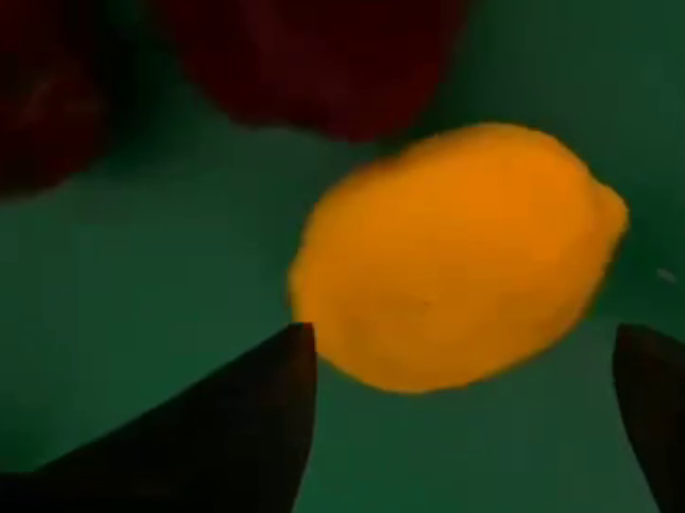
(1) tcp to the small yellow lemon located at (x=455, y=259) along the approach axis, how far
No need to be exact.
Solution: Something like 0.01 meters.
